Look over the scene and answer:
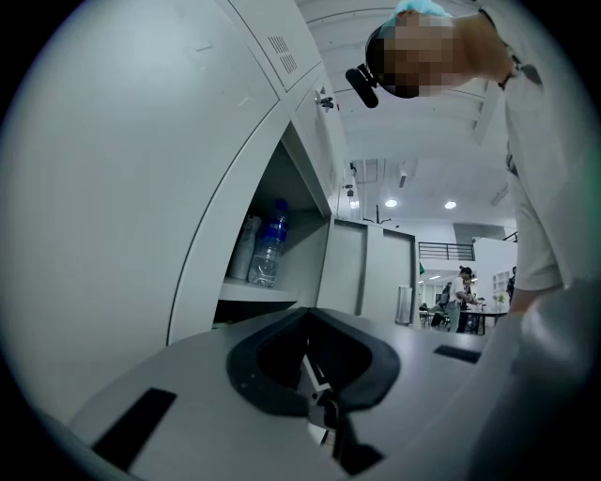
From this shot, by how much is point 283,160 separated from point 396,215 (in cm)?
704.7

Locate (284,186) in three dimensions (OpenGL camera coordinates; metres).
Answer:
(-0.041, 0.125, -0.317)

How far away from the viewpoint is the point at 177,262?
0.200 feet

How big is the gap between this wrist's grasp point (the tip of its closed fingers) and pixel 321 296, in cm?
21.3

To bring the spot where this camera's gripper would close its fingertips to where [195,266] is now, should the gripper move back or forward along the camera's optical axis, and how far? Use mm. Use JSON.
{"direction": "back", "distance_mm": 39}

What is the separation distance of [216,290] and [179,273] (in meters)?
0.028

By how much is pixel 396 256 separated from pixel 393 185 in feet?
18.512

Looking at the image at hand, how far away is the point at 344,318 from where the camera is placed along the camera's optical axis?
0.089 meters

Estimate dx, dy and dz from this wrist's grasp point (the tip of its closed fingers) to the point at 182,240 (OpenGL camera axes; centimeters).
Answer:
(-7.3, 5.3, 4.6)

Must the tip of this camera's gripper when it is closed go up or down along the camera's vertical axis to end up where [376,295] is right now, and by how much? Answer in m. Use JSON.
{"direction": "down", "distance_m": 0.075}

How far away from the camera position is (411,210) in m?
5.125

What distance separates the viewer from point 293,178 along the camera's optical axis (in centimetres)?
28.7

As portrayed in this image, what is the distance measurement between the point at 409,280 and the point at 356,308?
6.57 inches

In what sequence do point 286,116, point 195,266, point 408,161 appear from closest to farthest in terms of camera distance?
point 195,266 → point 286,116 → point 408,161

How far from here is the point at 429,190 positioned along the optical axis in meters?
3.992

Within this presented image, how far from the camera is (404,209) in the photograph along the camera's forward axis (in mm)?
5289

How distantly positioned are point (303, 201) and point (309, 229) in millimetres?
78

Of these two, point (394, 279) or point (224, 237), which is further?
point (394, 279)

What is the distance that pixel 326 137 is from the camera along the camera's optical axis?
0.296 meters

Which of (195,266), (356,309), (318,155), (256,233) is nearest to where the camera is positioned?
(195,266)

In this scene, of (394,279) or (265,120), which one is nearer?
(265,120)

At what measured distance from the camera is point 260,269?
319mm

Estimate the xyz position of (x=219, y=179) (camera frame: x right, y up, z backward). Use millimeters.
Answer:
(-54, 39, -81)

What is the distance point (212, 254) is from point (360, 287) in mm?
312

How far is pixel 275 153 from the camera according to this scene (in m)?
0.216

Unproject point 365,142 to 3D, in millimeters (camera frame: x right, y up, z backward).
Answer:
(726, 1111, -1342)

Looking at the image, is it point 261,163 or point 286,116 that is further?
point 286,116
